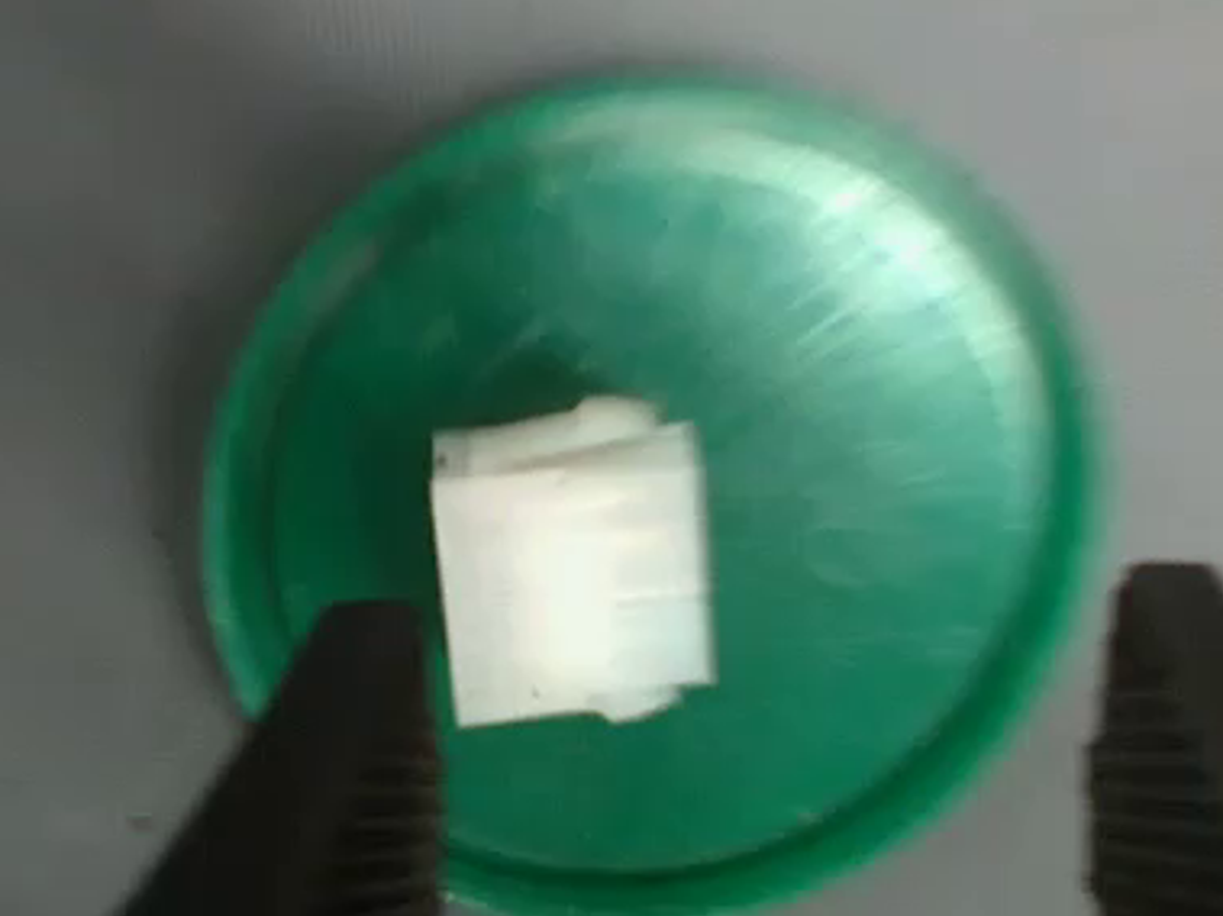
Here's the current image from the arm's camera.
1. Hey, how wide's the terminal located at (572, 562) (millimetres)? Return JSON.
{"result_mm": 25}
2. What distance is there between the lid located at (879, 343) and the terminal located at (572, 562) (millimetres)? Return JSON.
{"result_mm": 37}
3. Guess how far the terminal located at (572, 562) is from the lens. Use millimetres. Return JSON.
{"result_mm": 183}
